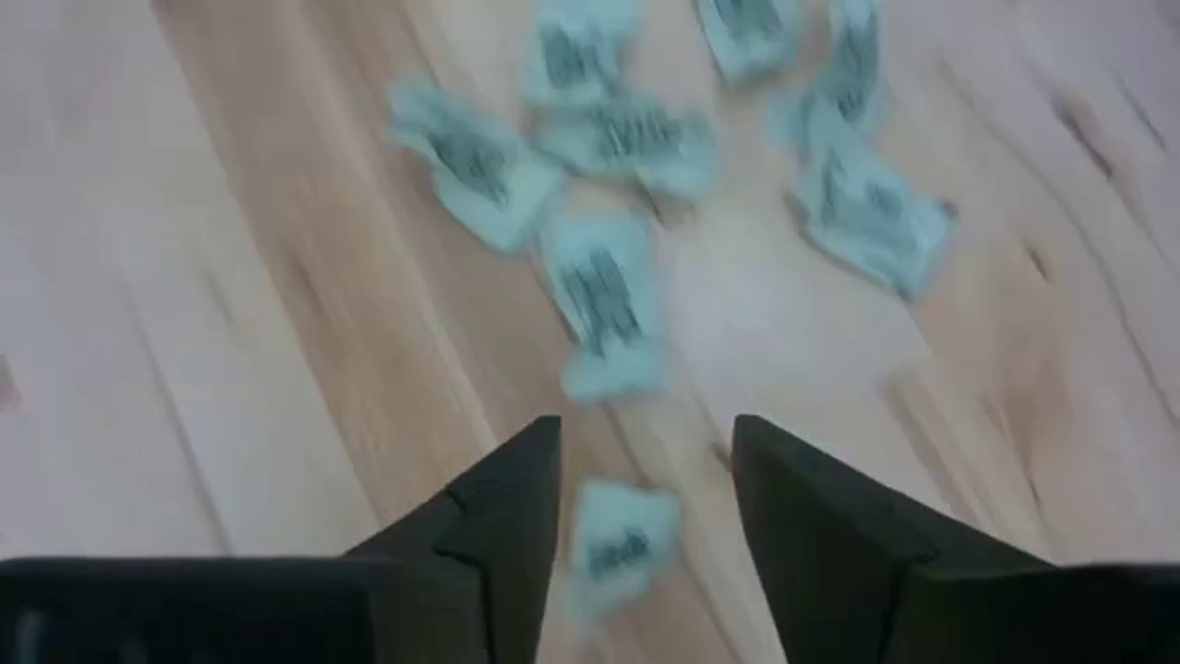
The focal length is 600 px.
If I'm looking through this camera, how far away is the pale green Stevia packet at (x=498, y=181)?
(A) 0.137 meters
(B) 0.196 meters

(B) 0.196 meters

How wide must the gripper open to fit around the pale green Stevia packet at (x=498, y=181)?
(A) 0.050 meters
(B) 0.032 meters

(B) 0.032 meters

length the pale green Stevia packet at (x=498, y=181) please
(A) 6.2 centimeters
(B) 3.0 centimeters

(A) 6.2 centimeters

